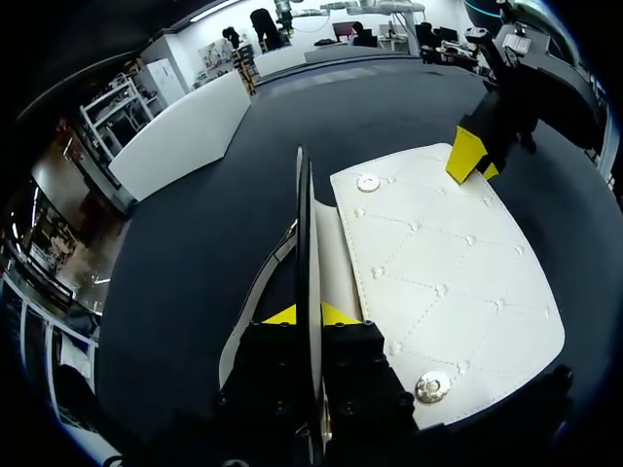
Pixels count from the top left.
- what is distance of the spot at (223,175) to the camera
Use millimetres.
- Roughly 335 millimetres.
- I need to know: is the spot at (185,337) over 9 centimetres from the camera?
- Yep
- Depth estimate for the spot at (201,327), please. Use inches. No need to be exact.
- 7 inches, roughly.
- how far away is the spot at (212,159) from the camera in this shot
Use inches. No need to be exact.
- Roughly 15 inches.
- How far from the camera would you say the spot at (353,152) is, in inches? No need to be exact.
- Around 11 inches.
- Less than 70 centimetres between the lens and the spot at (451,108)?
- Yep
